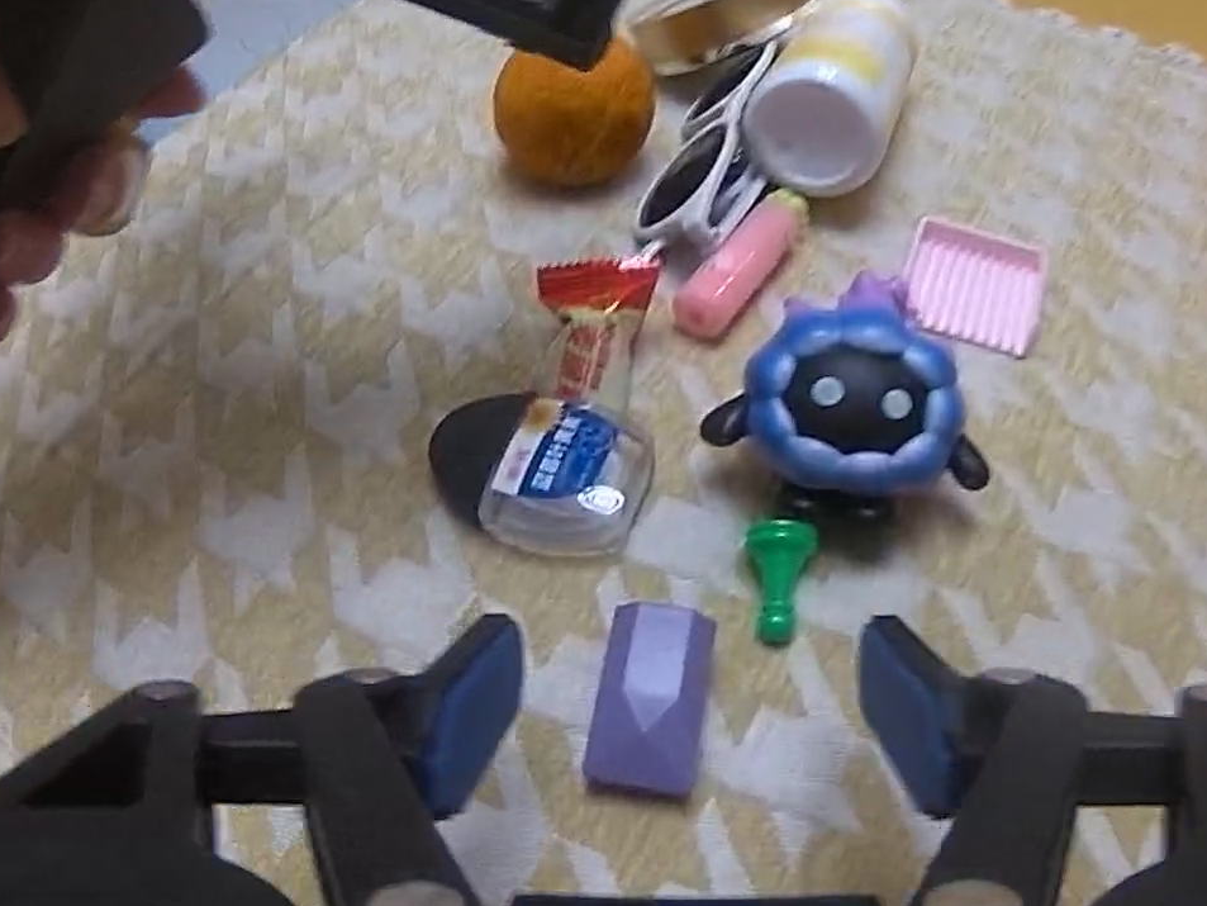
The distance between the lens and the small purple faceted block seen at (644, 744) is 7 in.
